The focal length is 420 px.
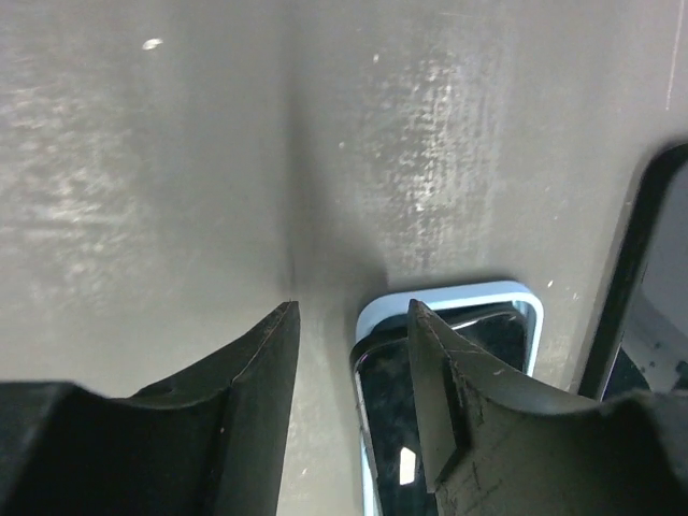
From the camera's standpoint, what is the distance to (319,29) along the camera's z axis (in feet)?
0.393

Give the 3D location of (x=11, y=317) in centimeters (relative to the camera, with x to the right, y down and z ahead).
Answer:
(-11.3, 2.0, 13.8)

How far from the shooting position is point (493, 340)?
0.163 metres

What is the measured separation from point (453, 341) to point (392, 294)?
61 mm

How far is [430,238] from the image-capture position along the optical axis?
0.514 feet

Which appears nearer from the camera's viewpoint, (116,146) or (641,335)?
(116,146)

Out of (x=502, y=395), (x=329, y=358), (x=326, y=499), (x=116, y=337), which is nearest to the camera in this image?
(x=502, y=395)

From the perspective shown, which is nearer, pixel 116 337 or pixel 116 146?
pixel 116 146

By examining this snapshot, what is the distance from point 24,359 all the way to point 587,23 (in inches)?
8.71

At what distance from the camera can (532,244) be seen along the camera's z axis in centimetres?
16.7

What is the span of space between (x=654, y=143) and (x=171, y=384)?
0.182 metres

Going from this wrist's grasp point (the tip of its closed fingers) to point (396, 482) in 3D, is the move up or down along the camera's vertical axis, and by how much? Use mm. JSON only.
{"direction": "down", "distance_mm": 79}

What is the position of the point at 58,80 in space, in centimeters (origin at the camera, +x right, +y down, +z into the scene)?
(-7.9, -4.8, 11.3)

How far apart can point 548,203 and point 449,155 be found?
0.047 metres

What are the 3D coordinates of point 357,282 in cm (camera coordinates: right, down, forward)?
(0.3, 0.9, 15.9)

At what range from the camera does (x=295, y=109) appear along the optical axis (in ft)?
0.420

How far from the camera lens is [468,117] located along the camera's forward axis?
0.458ft

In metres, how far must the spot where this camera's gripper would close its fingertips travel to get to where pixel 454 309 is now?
0.039

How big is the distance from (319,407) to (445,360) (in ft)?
0.346

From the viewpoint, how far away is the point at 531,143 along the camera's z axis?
0.486 ft

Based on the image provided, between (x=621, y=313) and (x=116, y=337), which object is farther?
(x=621, y=313)

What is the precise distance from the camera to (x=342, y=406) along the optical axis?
18.5 cm

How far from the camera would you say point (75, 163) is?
0.122 meters

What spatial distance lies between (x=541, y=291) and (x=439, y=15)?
0.381 feet

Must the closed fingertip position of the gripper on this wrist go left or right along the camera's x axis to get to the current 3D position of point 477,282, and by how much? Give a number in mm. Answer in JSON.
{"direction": "right", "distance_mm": 51}

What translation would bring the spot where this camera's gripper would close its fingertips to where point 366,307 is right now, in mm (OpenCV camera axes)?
(5, 0, 14)

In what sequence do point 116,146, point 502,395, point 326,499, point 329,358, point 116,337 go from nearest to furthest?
point 502,395, point 116,146, point 116,337, point 329,358, point 326,499
